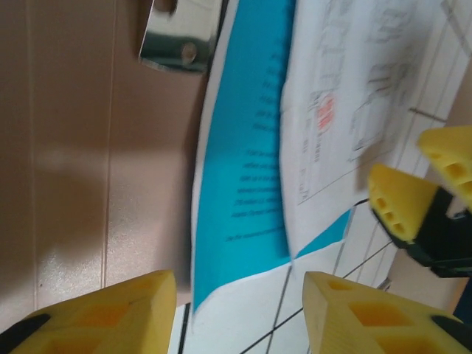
For a student exercise: find the displacement, in the gripper frame, from the fingertips to the folder at 74,147.
Answer:
Left by 5.0cm, up by 4.2cm, forward by 1.3cm
I need the approach-axis distance from the fingertips to the cyan sheet at 247,147.
Answer:
Roughly 6.2cm
How much up-down offset separates the cyan sheet at 247,147 from the TCP's approach line in the tool frame?
Answer:
Up by 2.4cm
